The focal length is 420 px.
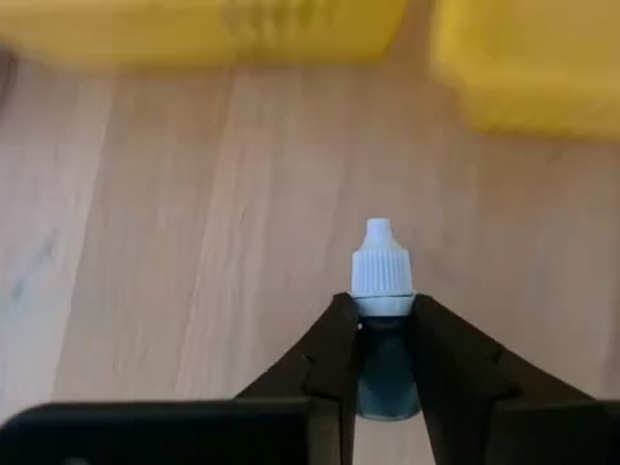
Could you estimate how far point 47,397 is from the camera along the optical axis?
0.528 feet

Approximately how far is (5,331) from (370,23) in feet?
0.559

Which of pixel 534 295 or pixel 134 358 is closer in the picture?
pixel 534 295

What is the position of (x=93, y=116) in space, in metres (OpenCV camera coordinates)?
(-0.083, -0.044, 0.167)

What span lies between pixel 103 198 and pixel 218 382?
0.266ft

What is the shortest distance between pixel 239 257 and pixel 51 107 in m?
0.098

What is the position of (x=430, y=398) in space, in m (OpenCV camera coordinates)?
(0.025, 0.034, 0.083)

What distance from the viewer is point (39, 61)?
174 millimetres

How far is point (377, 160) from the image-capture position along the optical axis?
14.4 centimetres

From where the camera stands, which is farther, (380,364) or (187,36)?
(187,36)

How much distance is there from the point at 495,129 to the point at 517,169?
1.5 centimetres

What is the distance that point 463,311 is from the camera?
134 mm

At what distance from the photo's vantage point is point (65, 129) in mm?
169

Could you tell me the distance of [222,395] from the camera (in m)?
0.148

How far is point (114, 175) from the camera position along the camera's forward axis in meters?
0.163

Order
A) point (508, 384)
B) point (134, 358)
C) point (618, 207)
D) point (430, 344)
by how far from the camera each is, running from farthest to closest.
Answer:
1. point (134, 358)
2. point (618, 207)
3. point (430, 344)
4. point (508, 384)

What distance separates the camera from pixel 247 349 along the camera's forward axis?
0.147 metres
